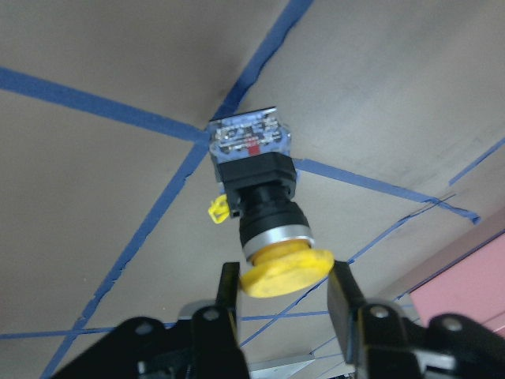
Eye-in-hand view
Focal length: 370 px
Distance from the claw tips to the button at (257, 178) is estimated at 46 mm.
